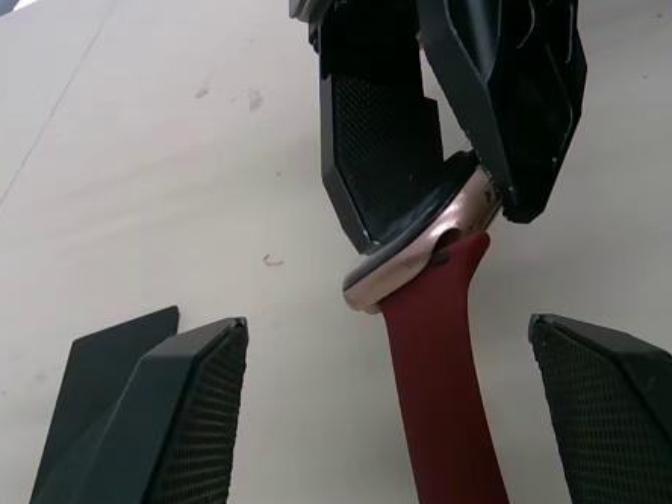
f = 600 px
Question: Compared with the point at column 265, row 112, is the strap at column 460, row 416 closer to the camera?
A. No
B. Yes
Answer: B. Yes

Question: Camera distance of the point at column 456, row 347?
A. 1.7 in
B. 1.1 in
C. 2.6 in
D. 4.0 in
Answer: D. 4.0 in

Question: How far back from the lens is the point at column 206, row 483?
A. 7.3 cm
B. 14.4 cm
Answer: A. 7.3 cm

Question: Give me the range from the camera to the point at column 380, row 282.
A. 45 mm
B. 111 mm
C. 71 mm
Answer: B. 111 mm

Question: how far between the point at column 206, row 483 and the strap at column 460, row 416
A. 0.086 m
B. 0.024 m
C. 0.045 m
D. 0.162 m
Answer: C. 0.045 m

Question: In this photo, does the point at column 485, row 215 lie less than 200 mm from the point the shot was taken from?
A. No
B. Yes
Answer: B. Yes

